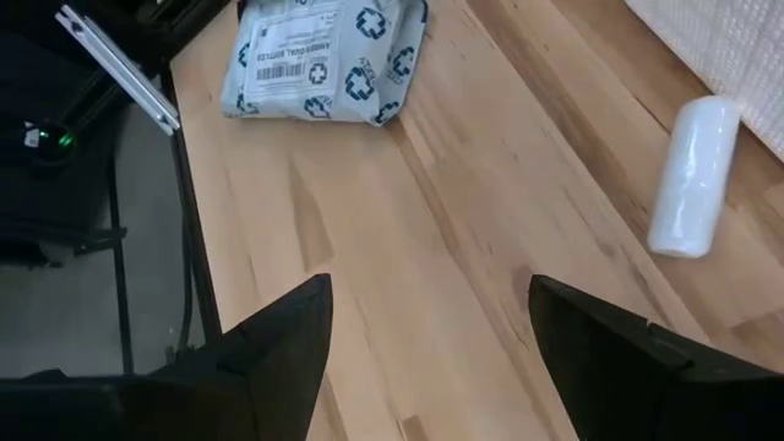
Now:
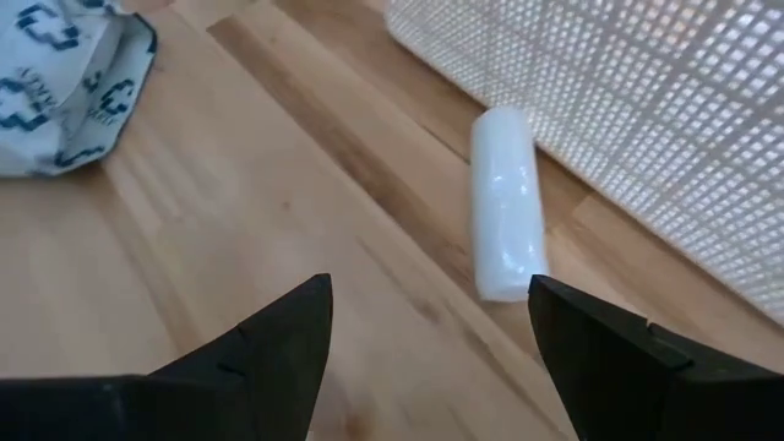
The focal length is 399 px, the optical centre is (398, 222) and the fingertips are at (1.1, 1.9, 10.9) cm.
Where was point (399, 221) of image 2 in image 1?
[598, 181]
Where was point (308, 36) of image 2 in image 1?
[548, 3]
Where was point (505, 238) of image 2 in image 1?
[679, 212]
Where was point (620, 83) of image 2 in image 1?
out of view
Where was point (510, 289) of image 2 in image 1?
[671, 251]
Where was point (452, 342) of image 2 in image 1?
[620, 273]
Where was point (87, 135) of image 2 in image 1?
[387, 92]
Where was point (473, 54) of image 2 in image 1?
[697, 45]
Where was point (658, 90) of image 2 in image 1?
out of view
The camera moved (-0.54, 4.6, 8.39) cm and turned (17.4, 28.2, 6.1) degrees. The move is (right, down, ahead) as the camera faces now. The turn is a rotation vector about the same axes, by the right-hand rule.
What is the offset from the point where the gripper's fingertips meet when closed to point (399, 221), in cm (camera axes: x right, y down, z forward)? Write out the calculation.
Match in image 1: (598, 181)
Lens distortion: small
With the camera's turn undone = (598, 181) rotated by (-17.4, -28.2, -6.1) degrees = (388, 294)
Shift in y = 294 − 221 = 73 px
Pixels from centre = 294 − 222 = 72 px
Depth = (focal length × move down − pixels from centre × move ahead) ÷ shift = (399 × 4.6 − 72 × 8.39) ÷ 73 = (1835.4 − 604.08) ÷ 73 = 1231.32 ÷ 73 = 16.9 cm
Right of the camera = (x − centre x) × depth ÷ focal length = (399 − 398) × 16.9 ÷ 399 = 0.0 cm
Down from the camera = (y − centre y) × depth ÷ focal length = (221 − 222) × 16.9 ÷ 399 = 0.0 cm
Offset = (right, down, depth) − fingertips = (0.0, 0.0, 16.9) − (1.1, 1.9, 10.9) = (-1.1, -1.9, 6.0) cm
Between the fingers? no
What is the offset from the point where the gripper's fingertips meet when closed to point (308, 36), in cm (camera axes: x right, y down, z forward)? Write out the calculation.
Match in image 1: (548, 3)
Lens distortion: small
With the camera's turn undone = (548, 3) rotated by (-17.4, -28.2, -6.1) degrees = (324, 146)
Shift in y = 146 − 36 = 110 px
Pixels from centre = 146 − 222 = -76 px
Depth = (focal length × move down − pixels from centre × move ahead) ÷ shift = (399 × 4.6 − (-76) × 8.39) ÷ 110 = (1835.4 − (-637.64)) ÷ 110 = 2473.04 ÷ 110 = 22.5 cm
Right of the camera ≈ -5.2 cm
Down from the camera ≈ -10.6 cm
Offset = (right, down, depth) − fingertips = (-5.2, -10.6, 22.5) − (1.1, 1.9, 10.9) = (-6.3, -12.5, 11.6) cm
Between the fingers? no
